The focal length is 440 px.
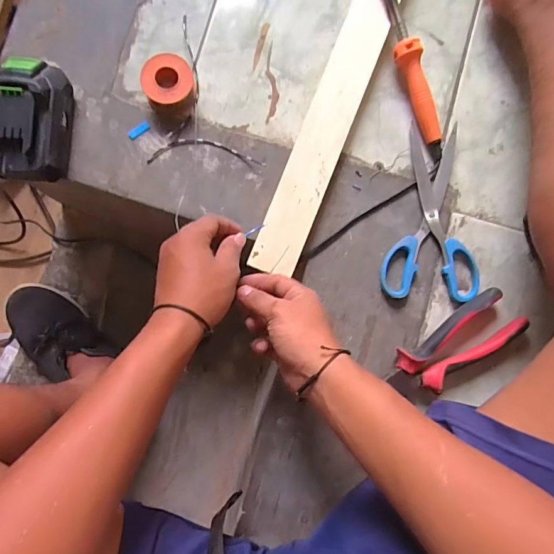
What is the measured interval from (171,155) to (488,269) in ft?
1.26

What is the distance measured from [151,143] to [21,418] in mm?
308

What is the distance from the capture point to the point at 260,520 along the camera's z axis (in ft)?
1.51

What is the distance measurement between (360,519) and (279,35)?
531 millimetres

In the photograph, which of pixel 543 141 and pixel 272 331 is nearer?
pixel 272 331

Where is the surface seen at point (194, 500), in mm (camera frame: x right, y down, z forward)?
(-129, 349, 679)

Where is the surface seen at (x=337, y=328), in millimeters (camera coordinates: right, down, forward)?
(67, 57, 480)

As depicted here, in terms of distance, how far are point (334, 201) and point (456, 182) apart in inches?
5.70

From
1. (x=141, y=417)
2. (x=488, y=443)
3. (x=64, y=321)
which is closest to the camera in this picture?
(x=141, y=417)

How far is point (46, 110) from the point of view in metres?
0.46

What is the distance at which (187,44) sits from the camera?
1.654ft

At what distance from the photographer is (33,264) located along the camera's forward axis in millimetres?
828

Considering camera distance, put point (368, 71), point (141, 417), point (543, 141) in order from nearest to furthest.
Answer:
point (141, 417) < point (543, 141) < point (368, 71)

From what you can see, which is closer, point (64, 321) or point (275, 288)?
point (275, 288)

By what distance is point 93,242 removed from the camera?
2.356 ft

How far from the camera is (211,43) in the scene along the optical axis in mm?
509

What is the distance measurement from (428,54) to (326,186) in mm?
206

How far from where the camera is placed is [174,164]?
19.40 inches

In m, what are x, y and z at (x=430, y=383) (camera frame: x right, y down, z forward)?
(0.159, 0.111, 0.452)

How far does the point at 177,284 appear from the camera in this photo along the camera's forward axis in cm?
35.5

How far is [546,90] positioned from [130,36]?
45.5cm

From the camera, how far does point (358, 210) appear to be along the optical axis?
490 mm

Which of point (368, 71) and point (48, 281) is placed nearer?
point (368, 71)
